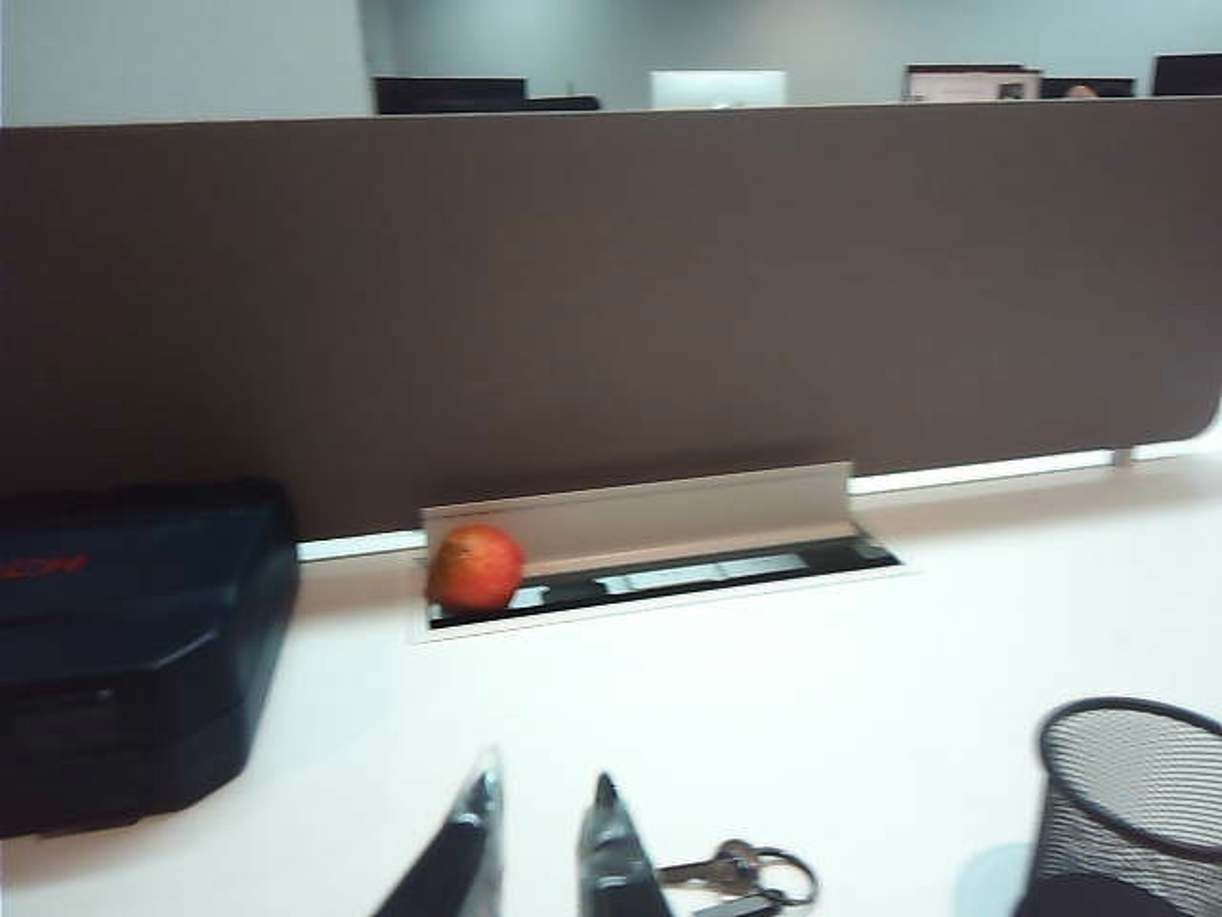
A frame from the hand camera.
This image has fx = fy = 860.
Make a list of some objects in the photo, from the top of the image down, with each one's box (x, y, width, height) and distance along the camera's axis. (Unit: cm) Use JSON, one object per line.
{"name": "brown desk divider", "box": [0, 99, 1222, 440], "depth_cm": 66.4}
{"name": "black tool case", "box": [0, 481, 298, 356], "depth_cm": 46.3}
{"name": "red apple", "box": [426, 523, 97, 88], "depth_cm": 63.9}
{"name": "black mesh pen holder", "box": [1016, 697, 206, 220], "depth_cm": 30.4}
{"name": "metal key", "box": [655, 839, 105, 57], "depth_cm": 40.6}

